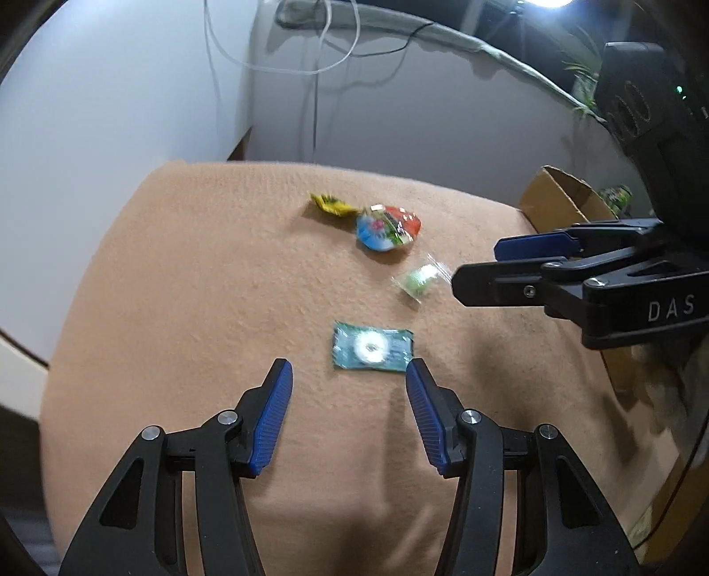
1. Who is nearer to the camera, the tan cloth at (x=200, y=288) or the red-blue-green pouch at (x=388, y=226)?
The tan cloth
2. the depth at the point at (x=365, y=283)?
0.172 meters
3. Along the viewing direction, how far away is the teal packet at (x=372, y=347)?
0.144 meters
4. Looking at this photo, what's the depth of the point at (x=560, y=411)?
0.141 meters
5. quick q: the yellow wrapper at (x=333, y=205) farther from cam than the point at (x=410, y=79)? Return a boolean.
False
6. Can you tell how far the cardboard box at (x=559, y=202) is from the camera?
0.208 meters
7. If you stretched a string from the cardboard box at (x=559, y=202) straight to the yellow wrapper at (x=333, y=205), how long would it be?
0.231 meters
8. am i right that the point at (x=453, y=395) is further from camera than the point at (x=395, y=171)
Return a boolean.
False
